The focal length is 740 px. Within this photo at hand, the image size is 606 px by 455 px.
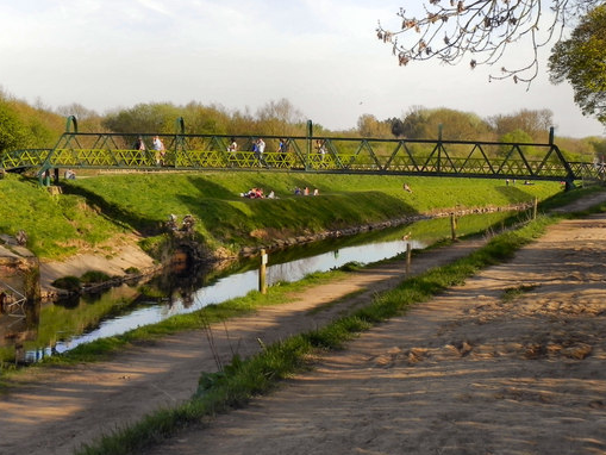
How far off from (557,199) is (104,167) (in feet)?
108

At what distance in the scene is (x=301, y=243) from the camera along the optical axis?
4624 centimetres

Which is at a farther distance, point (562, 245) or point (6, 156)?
point (6, 156)

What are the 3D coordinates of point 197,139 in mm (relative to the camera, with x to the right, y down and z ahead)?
(-10485, -8675, 74003)

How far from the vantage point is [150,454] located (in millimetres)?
7355

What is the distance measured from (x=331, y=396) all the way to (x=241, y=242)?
1288 inches

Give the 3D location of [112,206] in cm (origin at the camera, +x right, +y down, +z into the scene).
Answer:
(-1106, -121, 4365)

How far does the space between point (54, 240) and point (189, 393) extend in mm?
22236

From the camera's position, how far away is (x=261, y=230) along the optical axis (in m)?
45.0

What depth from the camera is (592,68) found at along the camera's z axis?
34.3 meters

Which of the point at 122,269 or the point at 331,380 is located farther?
the point at 122,269

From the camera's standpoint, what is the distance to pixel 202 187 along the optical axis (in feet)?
185

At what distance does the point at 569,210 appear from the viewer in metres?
45.8

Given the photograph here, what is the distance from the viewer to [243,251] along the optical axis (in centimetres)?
4121

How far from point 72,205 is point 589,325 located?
31.9 m

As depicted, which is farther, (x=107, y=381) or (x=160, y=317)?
(x=160, y=317)

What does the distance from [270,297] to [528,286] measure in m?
8.57

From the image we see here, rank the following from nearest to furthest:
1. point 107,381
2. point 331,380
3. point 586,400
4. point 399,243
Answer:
point 586,400 → point 331,380 → point 107,381 → point 399,243

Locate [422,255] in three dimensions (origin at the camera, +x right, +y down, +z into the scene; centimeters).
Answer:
(517, 122, 3209)

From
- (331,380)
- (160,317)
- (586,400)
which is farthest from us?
(160,317)

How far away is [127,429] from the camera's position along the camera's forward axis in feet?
26.2

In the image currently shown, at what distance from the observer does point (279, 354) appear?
11.5 m

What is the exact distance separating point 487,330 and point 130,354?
27.6ft
